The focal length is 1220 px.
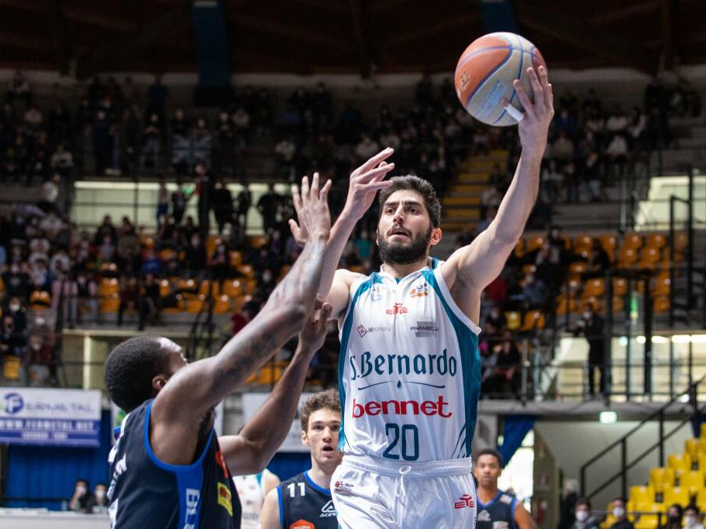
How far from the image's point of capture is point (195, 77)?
35972 millimetres

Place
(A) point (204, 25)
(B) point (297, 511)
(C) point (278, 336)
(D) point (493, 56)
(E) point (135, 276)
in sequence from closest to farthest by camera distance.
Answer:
(C) point (278, 336), (D) point (493, 56), (B) point (297, 511), (E) point (135, 276), (A) point (204, 25)

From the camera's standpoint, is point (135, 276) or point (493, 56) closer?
point (493, 56)

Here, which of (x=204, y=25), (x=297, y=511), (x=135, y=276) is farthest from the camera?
(x=204, y=25)

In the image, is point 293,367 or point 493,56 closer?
point 293,367

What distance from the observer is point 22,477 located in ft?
77.2

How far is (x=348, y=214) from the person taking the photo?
5426mm

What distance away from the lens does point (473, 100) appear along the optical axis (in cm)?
591

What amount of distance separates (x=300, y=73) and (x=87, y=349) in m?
12.5

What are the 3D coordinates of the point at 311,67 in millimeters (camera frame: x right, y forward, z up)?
(-1237, 36072, 5820)

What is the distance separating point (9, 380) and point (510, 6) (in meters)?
16.1

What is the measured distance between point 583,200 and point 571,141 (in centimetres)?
239

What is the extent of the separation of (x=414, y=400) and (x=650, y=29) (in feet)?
96.8

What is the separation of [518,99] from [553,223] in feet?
78.0

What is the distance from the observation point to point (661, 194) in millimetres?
31146

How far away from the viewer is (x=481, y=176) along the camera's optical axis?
1246 inches

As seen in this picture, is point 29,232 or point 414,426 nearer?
point 414,426

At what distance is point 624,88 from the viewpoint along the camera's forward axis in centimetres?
3398

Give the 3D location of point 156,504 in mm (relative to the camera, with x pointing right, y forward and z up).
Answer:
(-687, 4279, -842)

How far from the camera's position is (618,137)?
30.5 meters

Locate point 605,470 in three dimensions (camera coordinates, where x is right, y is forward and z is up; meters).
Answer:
(5.74, 27.66, -4.68)

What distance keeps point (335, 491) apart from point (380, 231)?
1.33 meters

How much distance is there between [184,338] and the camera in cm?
2579
